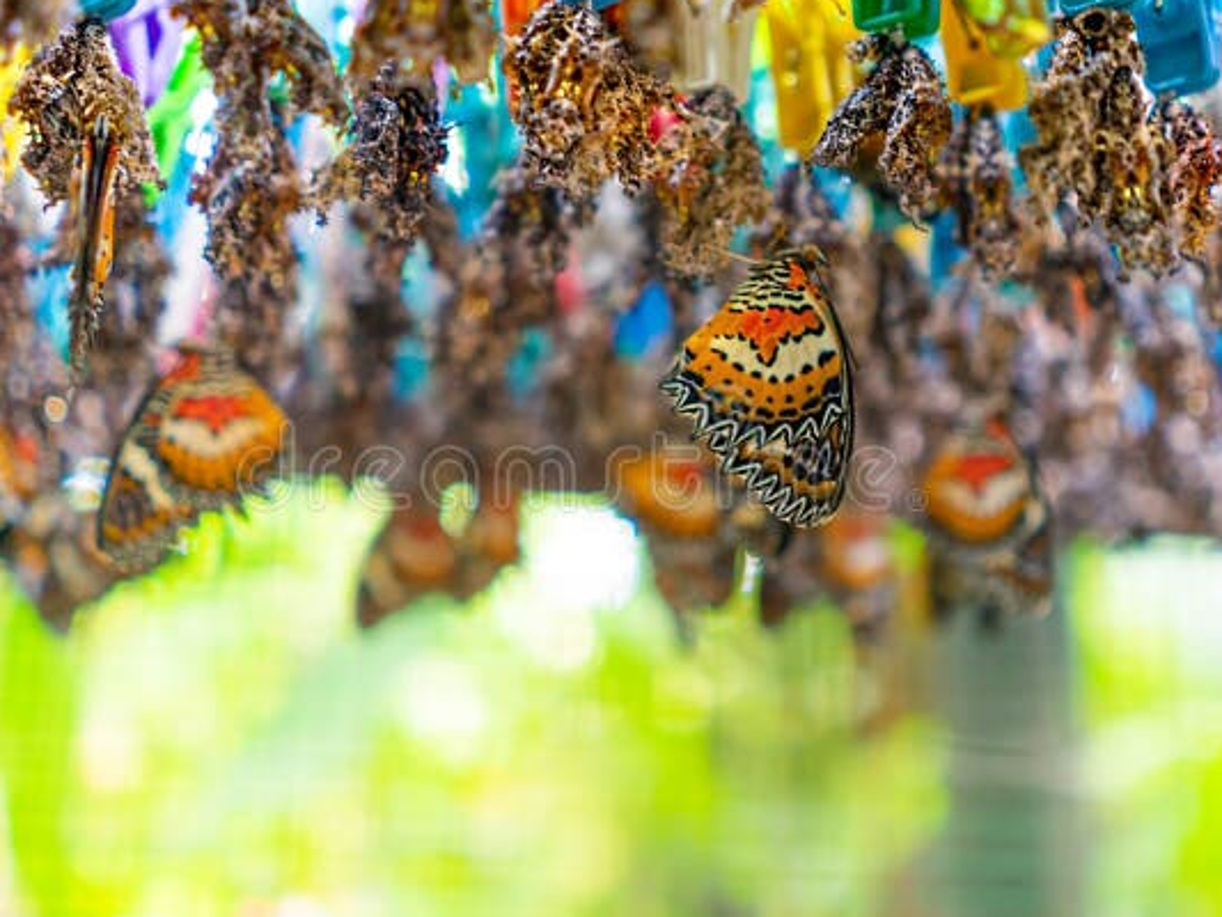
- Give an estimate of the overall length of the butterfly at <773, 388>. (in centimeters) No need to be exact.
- 5 centimeters.
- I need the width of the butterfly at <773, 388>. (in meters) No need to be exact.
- 0.03 meters.
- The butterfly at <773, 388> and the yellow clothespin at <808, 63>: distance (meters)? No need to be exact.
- 0.08 meters.
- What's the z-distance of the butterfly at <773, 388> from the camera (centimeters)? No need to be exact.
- 47 centimeters.
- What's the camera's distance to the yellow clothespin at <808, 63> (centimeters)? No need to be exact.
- 51 centimeters.
